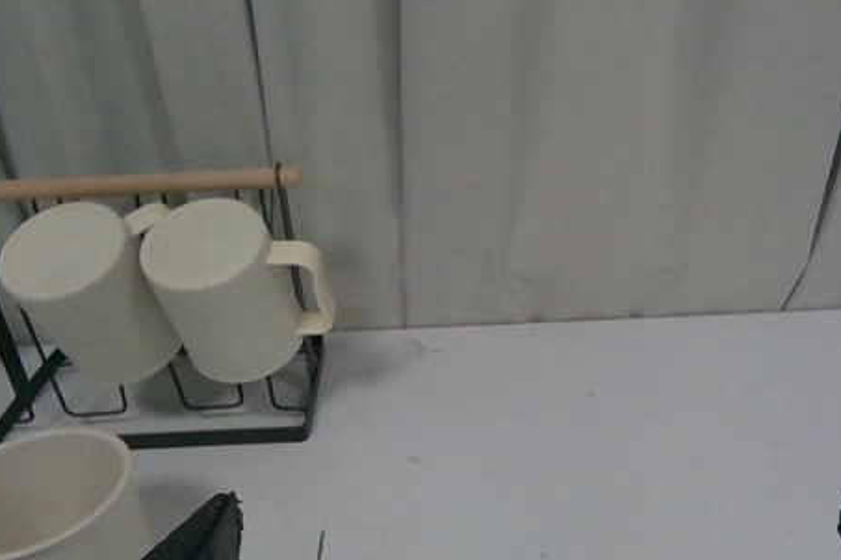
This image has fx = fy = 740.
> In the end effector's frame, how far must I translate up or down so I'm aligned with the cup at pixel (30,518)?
222 mm down
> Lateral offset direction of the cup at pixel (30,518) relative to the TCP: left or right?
left
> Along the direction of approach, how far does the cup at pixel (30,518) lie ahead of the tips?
221 mm
